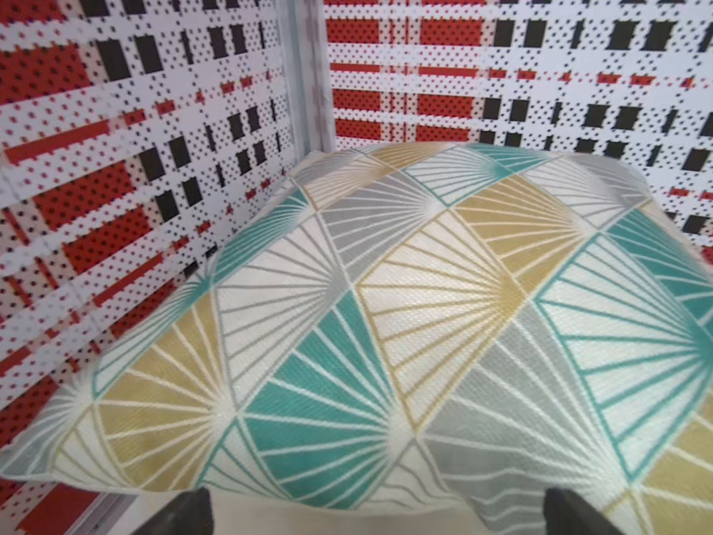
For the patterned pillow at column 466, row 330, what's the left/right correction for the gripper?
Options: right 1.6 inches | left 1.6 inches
right 1.6 inches
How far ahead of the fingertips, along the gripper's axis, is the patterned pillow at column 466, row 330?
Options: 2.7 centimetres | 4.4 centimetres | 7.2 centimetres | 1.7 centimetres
7.2 centimetres
